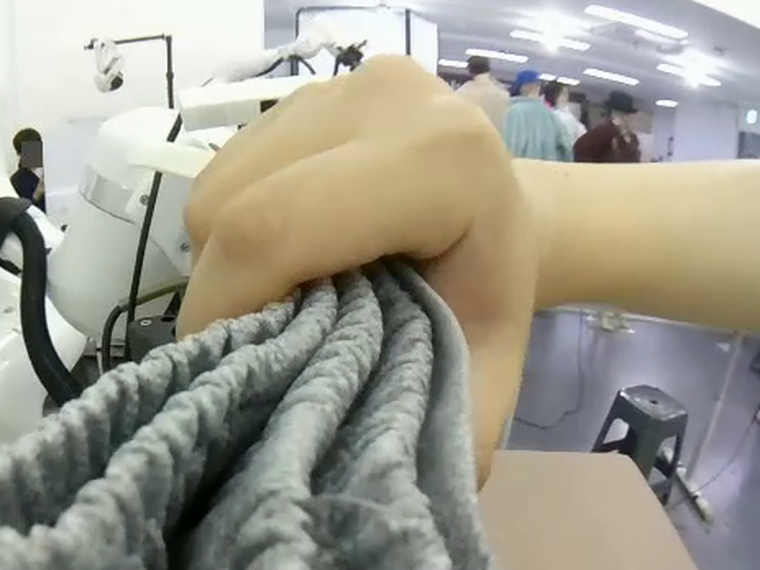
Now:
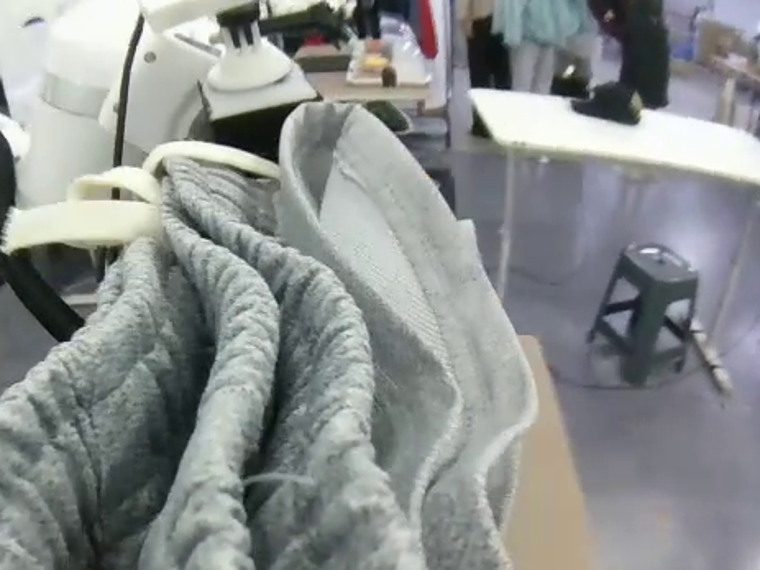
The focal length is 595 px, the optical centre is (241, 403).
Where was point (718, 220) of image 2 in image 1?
[685, 365]
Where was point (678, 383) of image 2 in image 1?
[666, 513]
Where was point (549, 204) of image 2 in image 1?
[529, 353]
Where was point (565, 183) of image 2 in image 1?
[542, 333]
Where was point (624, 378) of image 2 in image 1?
hidden
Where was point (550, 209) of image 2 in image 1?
[532, 357]
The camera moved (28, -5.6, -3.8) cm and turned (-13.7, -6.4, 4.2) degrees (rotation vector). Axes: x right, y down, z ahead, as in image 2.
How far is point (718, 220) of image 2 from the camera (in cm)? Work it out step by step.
In image 1: (685, 365)
Lens distortion: too large to triangulate
Depth ≈ 261.1 cm
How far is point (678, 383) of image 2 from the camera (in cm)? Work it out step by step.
In image 1: (666, 513)
Lens distortion: too large to triangulate
Depth ≈ 177.6 cm
